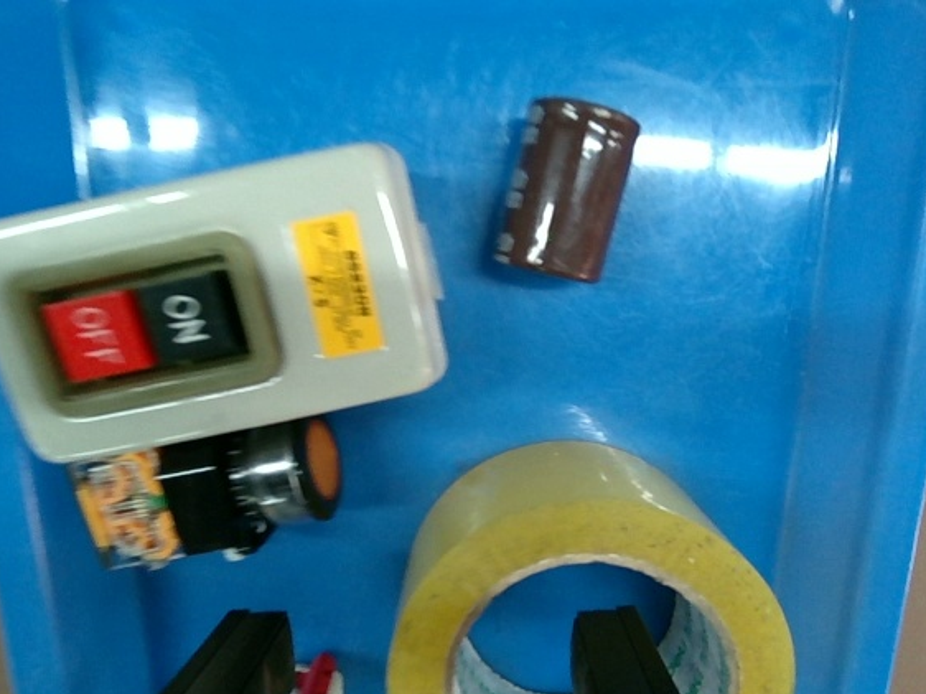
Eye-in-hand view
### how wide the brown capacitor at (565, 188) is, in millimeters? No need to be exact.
Around 29 millimeters

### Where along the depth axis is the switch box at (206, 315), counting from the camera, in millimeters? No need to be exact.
Around 138 millimeters

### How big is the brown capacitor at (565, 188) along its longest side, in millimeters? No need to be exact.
Around 42 millimeters

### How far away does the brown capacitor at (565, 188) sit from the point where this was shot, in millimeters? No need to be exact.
Around 161 millimeters

